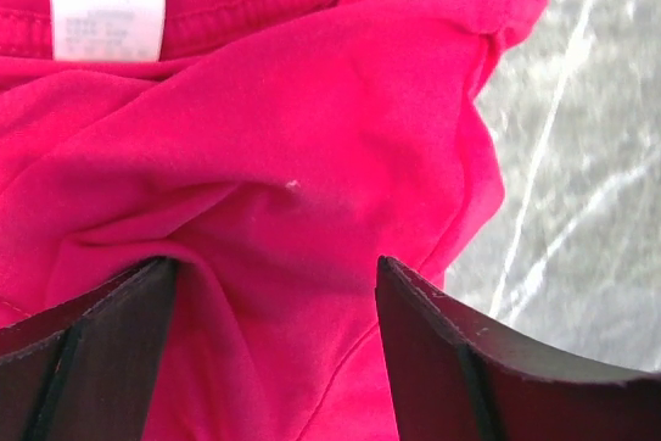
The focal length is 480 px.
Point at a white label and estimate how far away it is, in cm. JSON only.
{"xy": [107, 9], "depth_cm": 12.1}
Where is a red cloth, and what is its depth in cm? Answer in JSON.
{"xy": [302, 138], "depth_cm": 14.3}
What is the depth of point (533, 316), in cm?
26.3
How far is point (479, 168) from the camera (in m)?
0.178
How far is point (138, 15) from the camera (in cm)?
12.4
